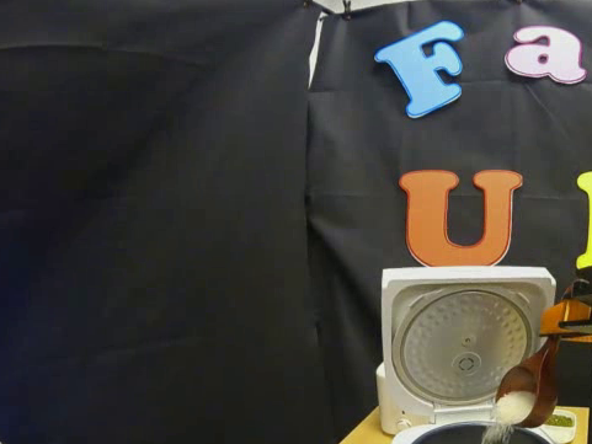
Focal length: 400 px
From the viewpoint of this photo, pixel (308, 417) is 37.8 inches away.
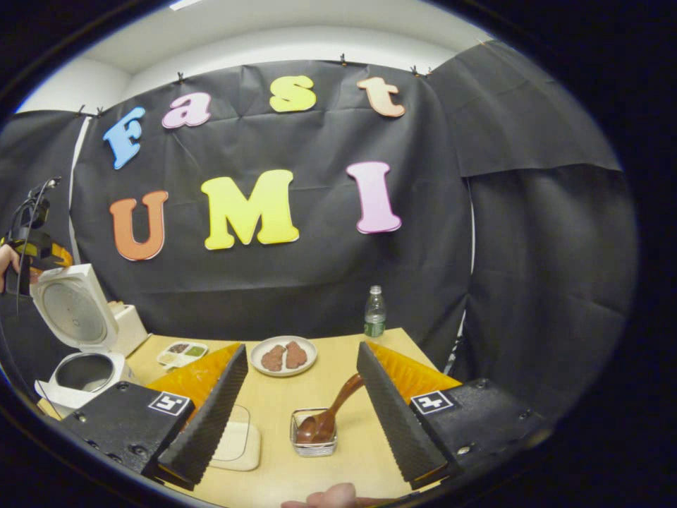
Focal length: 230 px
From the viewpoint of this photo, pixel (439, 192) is 35.3 inches away.
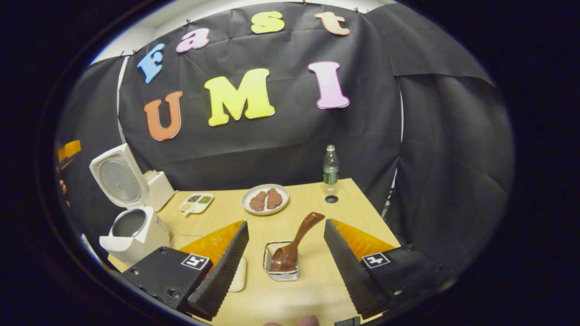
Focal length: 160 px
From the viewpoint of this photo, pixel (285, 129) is 29.8 inches away.
